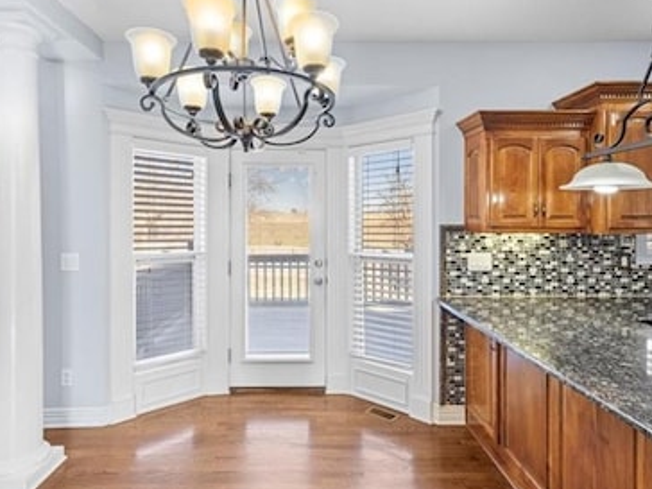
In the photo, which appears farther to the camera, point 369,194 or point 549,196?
point 369,194

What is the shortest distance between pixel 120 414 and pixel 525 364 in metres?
2.74

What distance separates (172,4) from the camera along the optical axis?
279 cm

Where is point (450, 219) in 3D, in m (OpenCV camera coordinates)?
(0.89, -0.19, 3.59)

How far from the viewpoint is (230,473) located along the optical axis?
9.44 feet

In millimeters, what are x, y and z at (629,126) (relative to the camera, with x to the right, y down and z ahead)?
(1964, -778, 3232)

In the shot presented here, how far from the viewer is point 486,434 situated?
3.12 meters

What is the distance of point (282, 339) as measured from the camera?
163 inches

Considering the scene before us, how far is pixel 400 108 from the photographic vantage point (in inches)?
147

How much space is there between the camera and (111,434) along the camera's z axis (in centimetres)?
338

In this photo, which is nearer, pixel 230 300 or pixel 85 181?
pixel 85 181

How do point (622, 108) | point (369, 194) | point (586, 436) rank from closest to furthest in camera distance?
point (586, 436) < point (622, 108) < point (369, 194)

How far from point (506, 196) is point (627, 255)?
1127 millimetres

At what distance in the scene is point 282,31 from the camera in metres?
1.67

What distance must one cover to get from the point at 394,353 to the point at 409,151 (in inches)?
60.8

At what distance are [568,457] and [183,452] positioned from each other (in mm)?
2172

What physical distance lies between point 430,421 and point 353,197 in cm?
176

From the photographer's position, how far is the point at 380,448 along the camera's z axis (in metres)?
3.22

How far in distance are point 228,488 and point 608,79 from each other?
3669 mm

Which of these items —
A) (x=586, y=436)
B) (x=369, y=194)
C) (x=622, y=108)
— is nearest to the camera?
(x=586, y=436)

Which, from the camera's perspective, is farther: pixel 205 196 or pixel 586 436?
pixel 205 196

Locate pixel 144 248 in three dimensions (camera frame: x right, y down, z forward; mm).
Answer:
(-1379, 17, 3684)

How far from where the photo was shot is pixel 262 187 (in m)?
4.07
